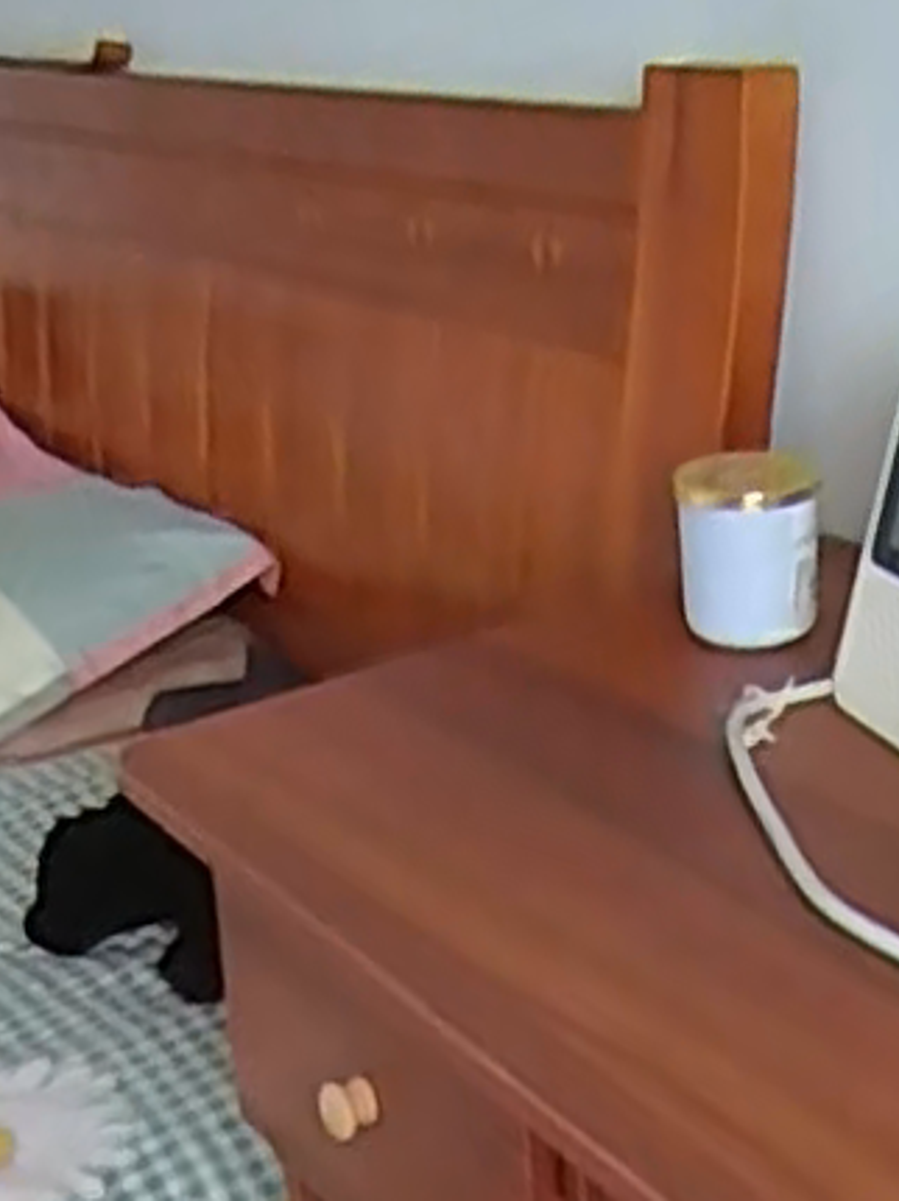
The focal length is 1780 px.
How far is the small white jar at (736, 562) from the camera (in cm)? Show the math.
Edge pixels: (745, 451), (745, 651)
Physical size ≈ 10.1 cm
Apparent size = 651 - 451 = 200 px
Distance from the camera = focal length · physical size / apparent size = 1780 · 10.1 / 200 = 89.9 cm
